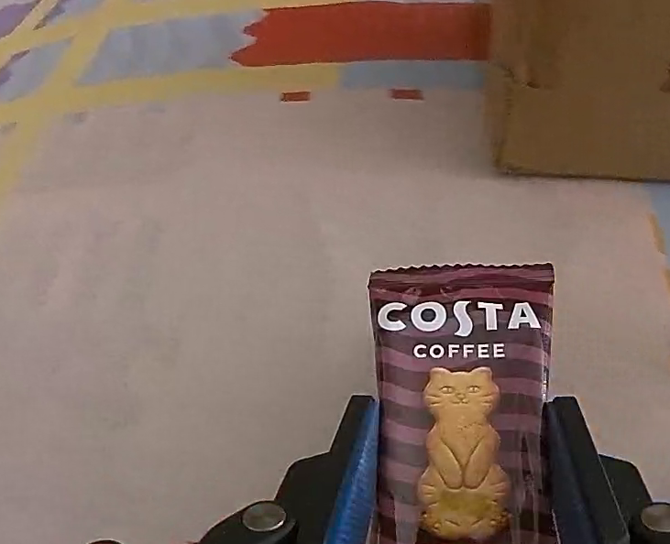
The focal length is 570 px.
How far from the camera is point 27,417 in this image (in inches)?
6.82

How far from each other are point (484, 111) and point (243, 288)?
0.13m

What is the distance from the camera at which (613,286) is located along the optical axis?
0.17 metres

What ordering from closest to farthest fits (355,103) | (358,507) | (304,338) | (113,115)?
(358,507), (304,338), (355,103), (113,115)

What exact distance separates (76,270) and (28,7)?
315mm

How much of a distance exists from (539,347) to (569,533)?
47 mm

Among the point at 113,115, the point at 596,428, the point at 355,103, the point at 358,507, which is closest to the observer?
the point at 358,507

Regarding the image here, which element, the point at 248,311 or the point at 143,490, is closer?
the point at 143,490

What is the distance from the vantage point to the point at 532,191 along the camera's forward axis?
0.20 meters

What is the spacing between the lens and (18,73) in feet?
1.02

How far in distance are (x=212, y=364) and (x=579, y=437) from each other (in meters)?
0.12

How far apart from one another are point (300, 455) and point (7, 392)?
0.12m

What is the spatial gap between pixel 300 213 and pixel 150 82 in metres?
0.13

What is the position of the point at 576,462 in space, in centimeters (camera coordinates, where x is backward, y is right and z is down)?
(-8.9, 4.2, 3.4)

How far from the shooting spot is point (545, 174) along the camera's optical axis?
198 millimetres

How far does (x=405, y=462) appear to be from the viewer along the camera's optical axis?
0.374ft

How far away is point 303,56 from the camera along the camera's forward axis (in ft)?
0.88

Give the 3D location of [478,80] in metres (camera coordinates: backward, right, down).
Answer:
(-0.242, 0.063, -0.089)

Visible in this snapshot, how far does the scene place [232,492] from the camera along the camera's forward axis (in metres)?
0.15

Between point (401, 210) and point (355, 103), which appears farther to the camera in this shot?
point (355, 103)

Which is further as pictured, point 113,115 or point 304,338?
point 113,115

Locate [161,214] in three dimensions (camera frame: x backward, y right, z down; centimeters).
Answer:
(-21.7, -7.0, -2.2)

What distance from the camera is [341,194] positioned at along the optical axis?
0.21 metres
